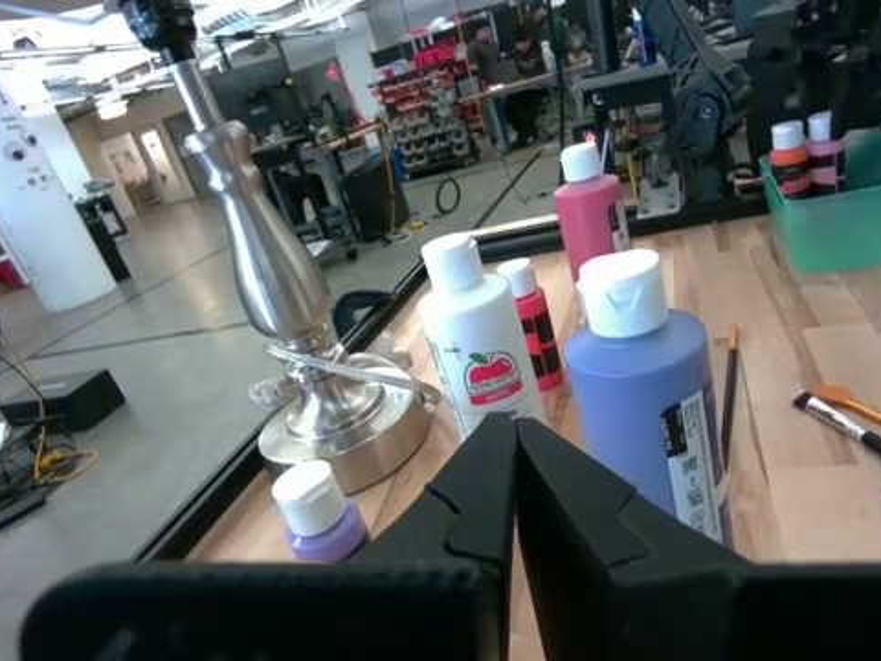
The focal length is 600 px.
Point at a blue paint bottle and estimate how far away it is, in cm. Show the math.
Position in the image: (646, 414)
Edges: (577, 405), (711, 392)
Size in the image = √((711 − 577)² + (405 − 392)²) = 135 px
Actual size ≈ 4.7 cm
Depth = focal length × actual size / size in the image = 600 × 4.7 / 135 = 20.9 cm
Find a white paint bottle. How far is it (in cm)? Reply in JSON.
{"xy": [472, 340], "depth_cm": 30.3}
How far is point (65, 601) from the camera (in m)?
0.036
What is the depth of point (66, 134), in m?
4.250
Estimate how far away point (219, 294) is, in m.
3.535
